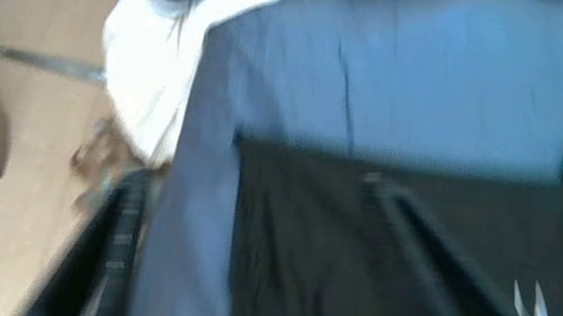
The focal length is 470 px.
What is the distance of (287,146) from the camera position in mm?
538

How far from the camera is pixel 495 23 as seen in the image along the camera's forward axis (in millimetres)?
684

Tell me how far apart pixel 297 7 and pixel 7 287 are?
866 millimetres

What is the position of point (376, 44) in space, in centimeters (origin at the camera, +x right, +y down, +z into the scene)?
(11.8, -14.4, 63.4)

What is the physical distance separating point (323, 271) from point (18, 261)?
85.0 centimetres

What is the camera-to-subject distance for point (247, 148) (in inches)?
20.89

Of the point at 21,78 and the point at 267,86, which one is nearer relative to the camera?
the point at 267,86

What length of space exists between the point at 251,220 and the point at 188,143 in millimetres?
140

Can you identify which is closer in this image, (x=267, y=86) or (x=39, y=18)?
(x=267, y=86)

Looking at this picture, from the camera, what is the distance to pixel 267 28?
626 millimetres

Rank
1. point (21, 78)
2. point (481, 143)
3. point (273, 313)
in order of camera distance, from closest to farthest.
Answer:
point (273, 313)
point (481, 143)
point (21, 78)

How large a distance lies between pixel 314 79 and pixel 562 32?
0.366 metres

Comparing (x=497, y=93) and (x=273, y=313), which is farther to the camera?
(x=497, y=93)

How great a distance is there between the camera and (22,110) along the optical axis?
4.010 ft

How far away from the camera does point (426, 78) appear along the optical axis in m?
0.625

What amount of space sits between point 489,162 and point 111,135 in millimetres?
899

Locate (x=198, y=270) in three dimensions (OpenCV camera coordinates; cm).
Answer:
(-8.4, 11.3, 45.4)

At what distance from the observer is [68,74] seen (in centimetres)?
132.4

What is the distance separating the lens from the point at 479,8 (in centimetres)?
68.9

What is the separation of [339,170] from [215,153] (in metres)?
0.142

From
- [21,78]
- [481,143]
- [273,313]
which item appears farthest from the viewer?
[21,78]

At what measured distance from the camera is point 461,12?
681 mm

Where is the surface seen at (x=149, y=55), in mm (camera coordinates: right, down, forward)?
(-233, -179, 812)
